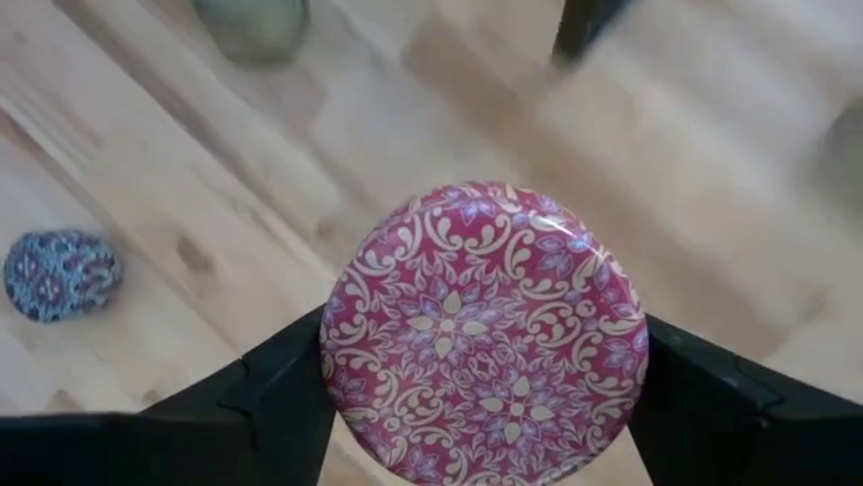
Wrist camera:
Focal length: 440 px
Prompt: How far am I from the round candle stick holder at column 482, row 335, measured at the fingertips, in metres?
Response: 0.029

